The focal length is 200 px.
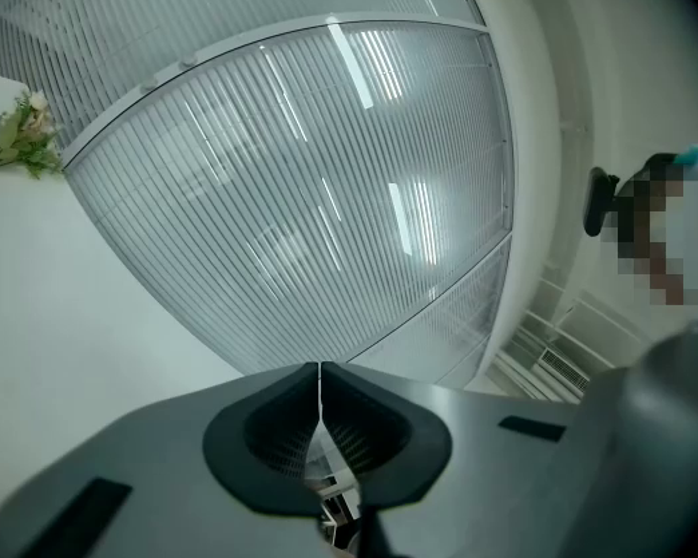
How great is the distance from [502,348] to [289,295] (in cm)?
309.6

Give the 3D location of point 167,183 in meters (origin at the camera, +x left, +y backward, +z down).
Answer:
(0.397, -0.313, -0.212)

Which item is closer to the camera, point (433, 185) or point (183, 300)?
point (183, 300)

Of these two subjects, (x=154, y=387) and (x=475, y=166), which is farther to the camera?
(x=475, y=166)

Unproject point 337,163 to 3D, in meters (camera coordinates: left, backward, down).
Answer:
(0.024, -0.486, -0.304)

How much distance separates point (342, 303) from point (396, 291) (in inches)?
9.49

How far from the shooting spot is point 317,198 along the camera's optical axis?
19.85 inches

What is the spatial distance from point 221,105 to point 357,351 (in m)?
0.966

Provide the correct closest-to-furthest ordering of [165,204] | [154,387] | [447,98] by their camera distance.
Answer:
[165,204]
[154,387]
[447,98]

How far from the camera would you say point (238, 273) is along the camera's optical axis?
0.489m

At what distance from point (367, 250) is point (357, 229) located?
0.085 meters

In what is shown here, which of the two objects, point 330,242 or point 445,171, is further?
point 445,171

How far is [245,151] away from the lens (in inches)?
14.62

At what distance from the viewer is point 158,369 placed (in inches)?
16.47

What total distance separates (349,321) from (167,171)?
731 mm

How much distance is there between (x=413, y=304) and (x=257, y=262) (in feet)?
2.294

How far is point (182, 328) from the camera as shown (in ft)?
1.444

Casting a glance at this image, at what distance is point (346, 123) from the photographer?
44.5 centimetres

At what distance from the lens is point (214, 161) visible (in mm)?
348

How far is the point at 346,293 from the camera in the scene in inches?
27.48

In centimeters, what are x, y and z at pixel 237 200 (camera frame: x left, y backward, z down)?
(26.1, -41.1, -18.8)

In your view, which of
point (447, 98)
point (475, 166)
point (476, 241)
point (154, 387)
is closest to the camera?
point (154, 387)

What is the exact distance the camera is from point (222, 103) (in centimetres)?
29.7
